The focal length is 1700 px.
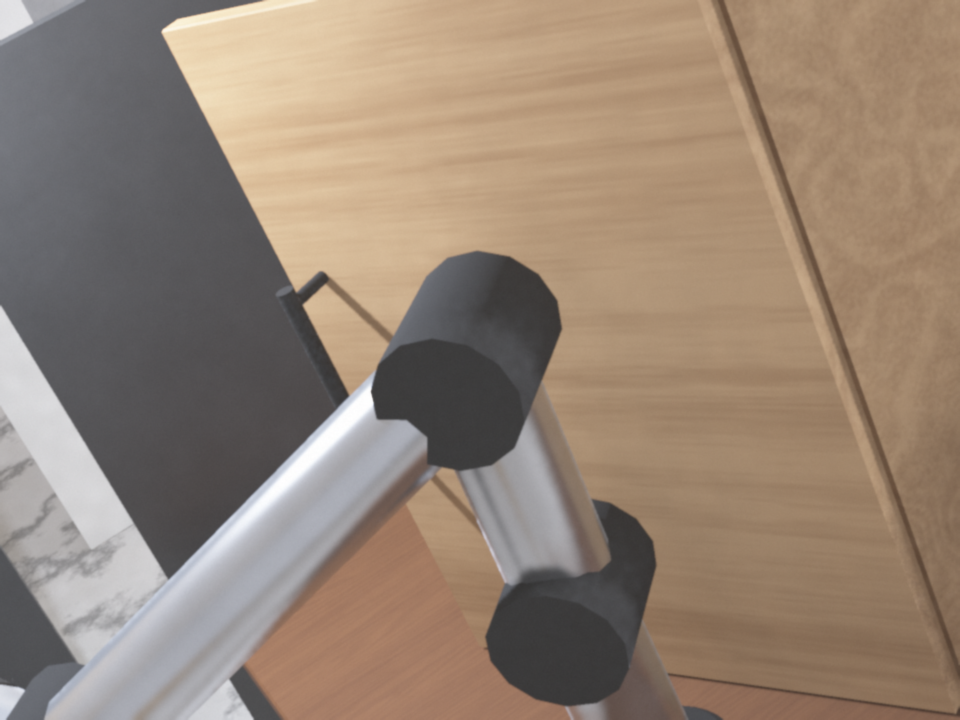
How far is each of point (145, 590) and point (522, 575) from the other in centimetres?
195.4

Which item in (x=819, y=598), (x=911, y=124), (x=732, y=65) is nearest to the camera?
(x=732, y=65)

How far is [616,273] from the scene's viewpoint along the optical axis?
0.849 meters

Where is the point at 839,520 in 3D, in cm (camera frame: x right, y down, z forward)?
(18.3, 8.2, 86.8)

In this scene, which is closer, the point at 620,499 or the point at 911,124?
the point at 911,124

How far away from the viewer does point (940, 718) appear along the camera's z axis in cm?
91.3

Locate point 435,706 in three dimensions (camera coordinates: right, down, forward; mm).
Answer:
(-29, 223, 1097)

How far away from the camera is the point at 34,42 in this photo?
120.4 cm

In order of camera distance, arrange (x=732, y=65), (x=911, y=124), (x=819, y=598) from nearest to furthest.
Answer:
1. (x=732, y=65)
2. (x=911, y=124)
3. (x=819, y=598)

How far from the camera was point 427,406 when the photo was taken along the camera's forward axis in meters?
0.773

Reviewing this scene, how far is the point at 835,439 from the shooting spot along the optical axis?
0.835 metres

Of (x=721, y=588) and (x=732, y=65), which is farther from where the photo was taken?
(x=721, y=588)

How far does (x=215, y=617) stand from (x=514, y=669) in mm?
153

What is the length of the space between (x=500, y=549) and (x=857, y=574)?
195mm

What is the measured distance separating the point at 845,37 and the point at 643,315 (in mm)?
173

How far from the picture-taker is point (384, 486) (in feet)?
2.594

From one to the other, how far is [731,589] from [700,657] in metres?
0.072

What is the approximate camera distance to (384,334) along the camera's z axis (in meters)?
0.983

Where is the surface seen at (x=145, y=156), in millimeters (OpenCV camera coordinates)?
(-247, -151, 1260)

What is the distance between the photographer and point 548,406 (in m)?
0.808

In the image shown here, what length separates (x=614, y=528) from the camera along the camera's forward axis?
34.09 inches

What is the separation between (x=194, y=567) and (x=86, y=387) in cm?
50.4

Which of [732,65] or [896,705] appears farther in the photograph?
[896,705]
